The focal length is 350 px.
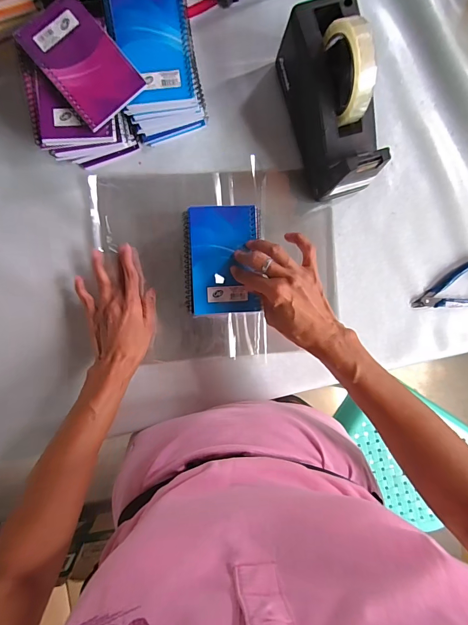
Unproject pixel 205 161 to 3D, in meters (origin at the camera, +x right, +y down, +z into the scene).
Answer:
(-0.040, -0.205, 0.487)

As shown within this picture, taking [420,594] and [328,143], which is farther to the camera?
[328,143]

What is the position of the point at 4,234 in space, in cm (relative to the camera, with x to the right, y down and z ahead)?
(-31.2, -10.4, 46.5)

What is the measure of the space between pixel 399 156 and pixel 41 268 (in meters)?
0.531

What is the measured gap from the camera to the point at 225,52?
0.507 m

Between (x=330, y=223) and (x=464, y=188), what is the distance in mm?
205

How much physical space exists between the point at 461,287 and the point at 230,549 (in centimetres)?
49.9

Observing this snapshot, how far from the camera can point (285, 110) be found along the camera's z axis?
51.1cm

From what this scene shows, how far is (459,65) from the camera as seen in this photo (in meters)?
0.527

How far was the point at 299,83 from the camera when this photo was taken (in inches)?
17.79

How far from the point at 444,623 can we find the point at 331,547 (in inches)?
2.22

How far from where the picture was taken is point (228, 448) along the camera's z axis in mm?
338

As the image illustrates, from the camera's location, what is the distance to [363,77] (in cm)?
39.4

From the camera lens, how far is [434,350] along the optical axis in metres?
0.522

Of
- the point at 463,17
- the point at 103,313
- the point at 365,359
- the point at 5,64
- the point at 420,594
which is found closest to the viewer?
the point at 420,594

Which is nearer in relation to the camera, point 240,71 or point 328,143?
point 328,143

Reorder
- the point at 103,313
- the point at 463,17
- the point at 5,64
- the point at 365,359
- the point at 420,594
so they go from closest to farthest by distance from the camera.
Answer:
the point at 420,594
the point at 365,359
the point at 103,313
the point at 5,64
the point at 463,17

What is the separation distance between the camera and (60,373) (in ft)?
1.535

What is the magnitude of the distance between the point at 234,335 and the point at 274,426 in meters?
0.159

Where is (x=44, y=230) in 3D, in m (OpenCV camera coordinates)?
(-0.266, -0.114, 0.482)

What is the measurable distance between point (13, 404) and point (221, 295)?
32.1cm

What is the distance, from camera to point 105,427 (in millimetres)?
368

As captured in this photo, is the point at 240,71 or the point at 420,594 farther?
the point at 240,71
